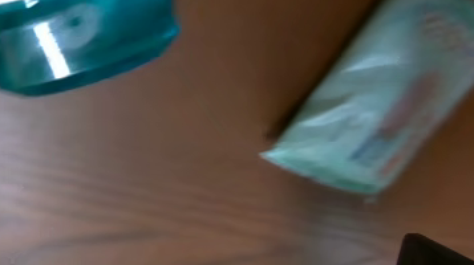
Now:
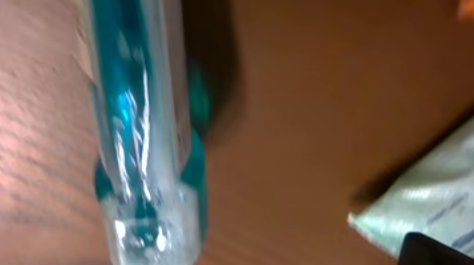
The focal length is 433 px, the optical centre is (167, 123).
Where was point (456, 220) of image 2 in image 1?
[350, 137]
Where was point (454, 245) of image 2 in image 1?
[352, 158]
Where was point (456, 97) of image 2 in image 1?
[332, 30]
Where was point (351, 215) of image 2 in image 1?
[267, 150]
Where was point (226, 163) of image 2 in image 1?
[145, 132]
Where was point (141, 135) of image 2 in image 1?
moved
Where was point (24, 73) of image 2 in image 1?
out of view
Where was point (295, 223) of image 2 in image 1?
[220, 168]
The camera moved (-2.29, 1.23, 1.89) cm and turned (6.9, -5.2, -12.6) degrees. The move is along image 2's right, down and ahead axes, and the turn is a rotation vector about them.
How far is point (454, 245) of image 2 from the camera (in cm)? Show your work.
Same point in image 1: (352, 158)
Lens distortion: small
Without the rotation = (352, 158) rotated by (-6.9, 5.2, 12.6) degrees = (386, 261)
Parallax in x = 386 − 454 = -68 px
Pixels from centre = 386 − 167 = 219 px
Depth = (focal length × move right − pixels from centre × move ahead) / parallax = (433 × (-2.29) − 219 × 1.89) / (-68) = (-991.57 − 413.91) / (-68) = -1405.48 / (-68) = 20.7 cm
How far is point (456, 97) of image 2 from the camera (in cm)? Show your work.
Same point in image 1: (332, 30)
Lens distortion: small
Without the rotation = (332, 30) rotated by (-6.9, 5.2, 12.6) degrees = (387, 124)
Parallax in x = 387 − 456 = -69 px
Pixels from centre = 387 − 167 = 220 px
Depth = (focal length × move right − pixels from centre × move ahead) / parallax = (433 × (-2.29) − 220 × 1.89) / (-69) = (-991.57 − 415.8) / (-69) = -1407.37 / (-69) = 20.4 cm
